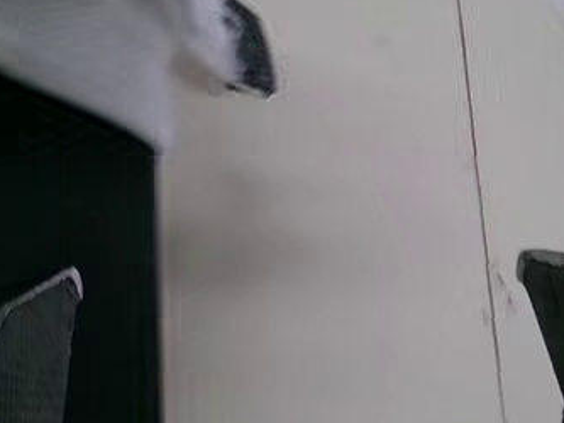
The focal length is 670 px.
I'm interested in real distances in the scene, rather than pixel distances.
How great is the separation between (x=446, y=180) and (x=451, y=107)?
1.25 inches

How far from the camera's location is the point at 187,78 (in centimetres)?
16.9

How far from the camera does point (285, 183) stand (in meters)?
0.197

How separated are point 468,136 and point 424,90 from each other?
0.035 metres

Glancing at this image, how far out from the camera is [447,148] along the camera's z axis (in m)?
0.270

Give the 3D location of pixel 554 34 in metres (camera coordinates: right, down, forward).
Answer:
(0.143, -0.092, 0.360)

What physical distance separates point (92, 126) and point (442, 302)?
0.168 m

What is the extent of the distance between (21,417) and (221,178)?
10.9 centimetres

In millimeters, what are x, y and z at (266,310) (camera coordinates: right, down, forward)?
(-4, 28, 187)

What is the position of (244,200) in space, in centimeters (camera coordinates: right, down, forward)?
(-1.1, -0.3, 18.5)

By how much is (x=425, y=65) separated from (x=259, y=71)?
11.0 centimetres

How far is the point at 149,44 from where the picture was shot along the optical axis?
5.45 inches

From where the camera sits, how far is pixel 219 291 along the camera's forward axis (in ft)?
0.572

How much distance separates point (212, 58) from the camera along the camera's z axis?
16.4 centimetres

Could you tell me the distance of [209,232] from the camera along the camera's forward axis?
0.570 ft

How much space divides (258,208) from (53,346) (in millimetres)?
104

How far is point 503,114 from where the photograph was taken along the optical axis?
1.015 ft

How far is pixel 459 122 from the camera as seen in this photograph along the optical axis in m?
0.279
